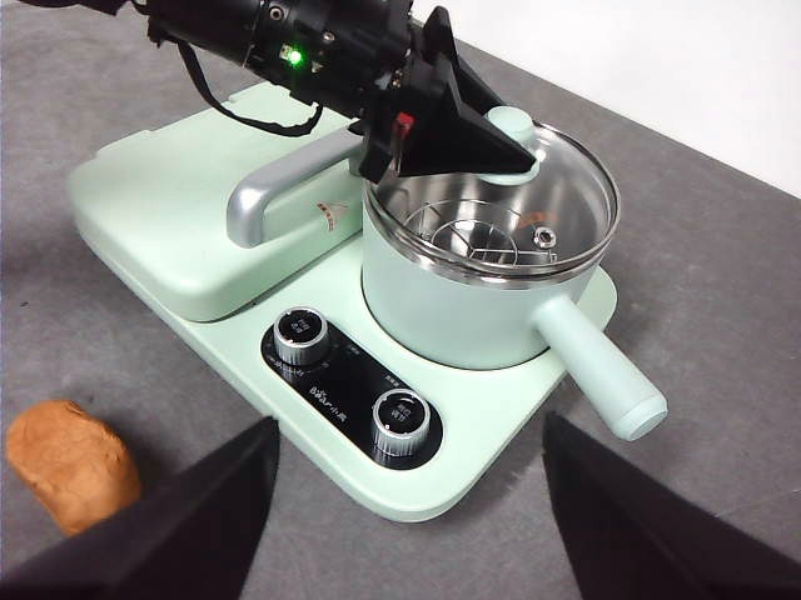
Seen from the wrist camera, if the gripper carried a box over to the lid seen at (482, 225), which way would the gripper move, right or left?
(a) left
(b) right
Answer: (b)
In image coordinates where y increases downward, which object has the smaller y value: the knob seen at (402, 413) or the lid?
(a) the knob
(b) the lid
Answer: (b)
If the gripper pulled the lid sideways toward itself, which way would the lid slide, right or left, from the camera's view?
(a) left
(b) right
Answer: (a)
